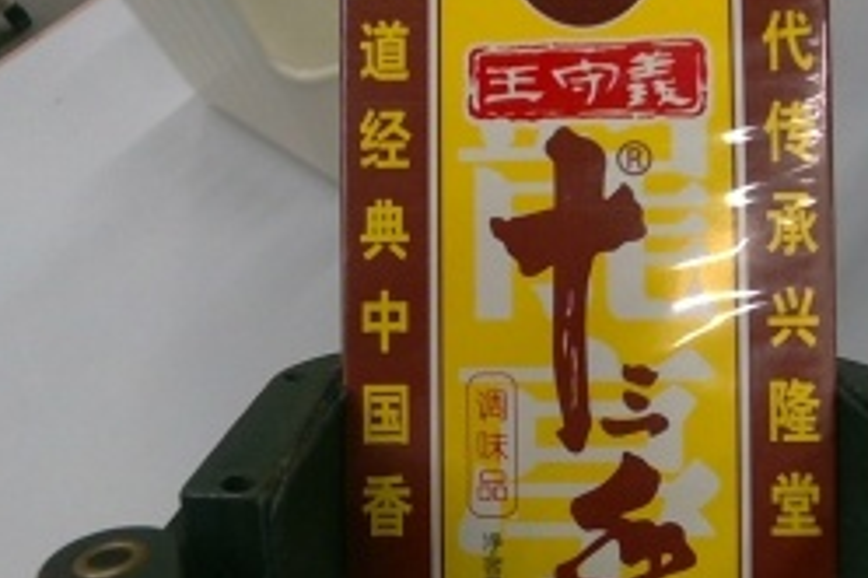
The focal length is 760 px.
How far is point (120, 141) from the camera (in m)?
0.299
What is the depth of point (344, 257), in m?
0.083
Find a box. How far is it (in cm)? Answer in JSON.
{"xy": [586, 124], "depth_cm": 8.1}
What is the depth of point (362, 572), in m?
0.082
